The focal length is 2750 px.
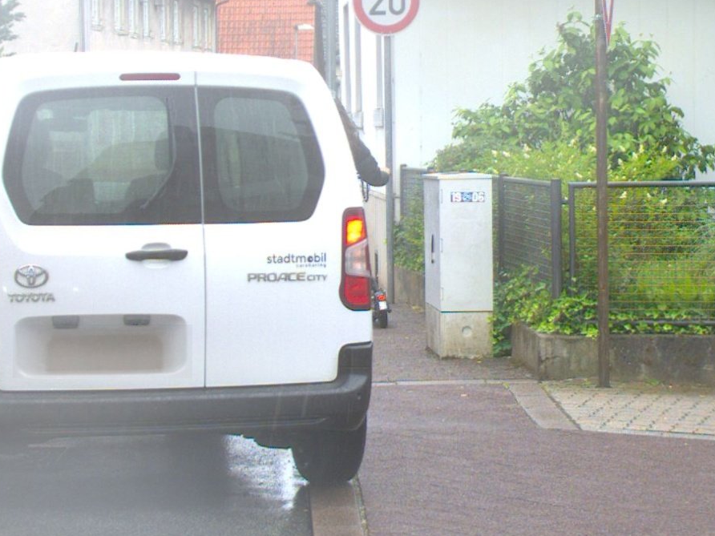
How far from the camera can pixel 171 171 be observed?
10.6 m

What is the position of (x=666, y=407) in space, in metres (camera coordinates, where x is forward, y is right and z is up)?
(14.31, 1.60, -0.72)

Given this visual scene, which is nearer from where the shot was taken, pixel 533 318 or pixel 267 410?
pixel 267 410

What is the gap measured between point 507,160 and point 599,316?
5.10 m

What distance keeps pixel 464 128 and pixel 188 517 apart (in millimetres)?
14286

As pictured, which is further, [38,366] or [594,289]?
[594,289]

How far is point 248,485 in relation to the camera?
1079 centimetres

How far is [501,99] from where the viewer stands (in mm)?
24529

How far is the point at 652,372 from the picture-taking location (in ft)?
49.9

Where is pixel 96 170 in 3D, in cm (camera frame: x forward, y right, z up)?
(1054, -100, 37)

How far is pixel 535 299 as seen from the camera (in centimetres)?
1670

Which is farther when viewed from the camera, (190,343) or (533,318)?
(533,318)

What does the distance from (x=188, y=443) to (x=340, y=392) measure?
647mm

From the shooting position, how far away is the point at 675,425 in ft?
45.1

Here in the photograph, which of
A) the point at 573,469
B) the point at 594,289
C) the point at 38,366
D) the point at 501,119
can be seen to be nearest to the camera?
the point at 38,366

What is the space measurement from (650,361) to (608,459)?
278cm

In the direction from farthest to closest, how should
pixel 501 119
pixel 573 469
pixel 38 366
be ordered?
pixel 501 119 > pixel 573 469 > pixel 38 366

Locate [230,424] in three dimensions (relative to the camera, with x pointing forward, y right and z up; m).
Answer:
(10.59, -0.49, -0.60)

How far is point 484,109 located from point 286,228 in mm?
14016

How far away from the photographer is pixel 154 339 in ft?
34.7

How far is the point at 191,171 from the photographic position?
418 inches

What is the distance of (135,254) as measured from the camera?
34.5 feet

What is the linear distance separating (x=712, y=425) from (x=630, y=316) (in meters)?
1.53
